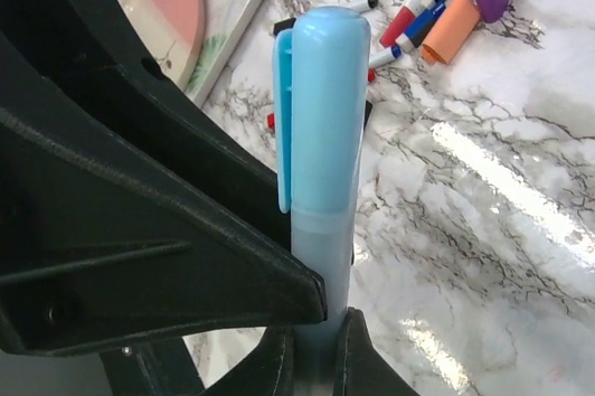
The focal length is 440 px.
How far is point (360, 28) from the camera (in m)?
0.082
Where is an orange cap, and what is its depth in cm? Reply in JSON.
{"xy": [460, 19], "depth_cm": 29.5}
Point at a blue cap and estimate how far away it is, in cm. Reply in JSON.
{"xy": [320, 64], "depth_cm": 8.2}
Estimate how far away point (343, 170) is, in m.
0.095
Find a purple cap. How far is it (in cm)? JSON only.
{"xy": [491, 8], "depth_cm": 28.7}
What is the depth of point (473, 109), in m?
0.298
